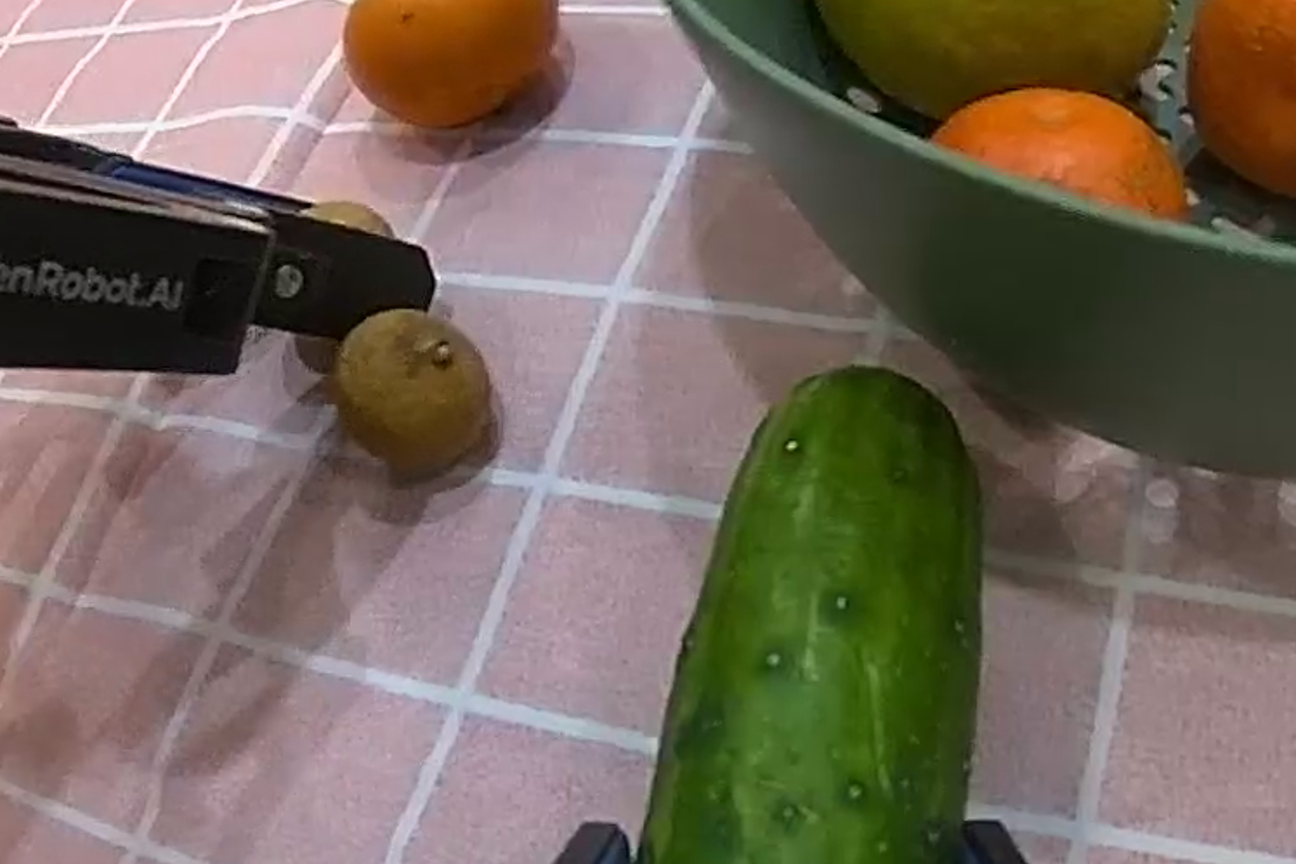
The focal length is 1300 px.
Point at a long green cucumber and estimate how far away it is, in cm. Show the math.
Location: (811, 765)
Edge pixels: (657, 755), (966, 804)
Size in pixels = √((966 − 657)² + (804 − 755)²) = 313 px
True size ≈ 3.2 cm
Depth = focal length × true size ÷ size in pixels = 1300 × 3.2 ÷ 313 = 13.3 cm
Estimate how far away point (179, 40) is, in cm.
29.1
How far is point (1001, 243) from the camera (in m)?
0.128
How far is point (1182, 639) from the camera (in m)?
0.181
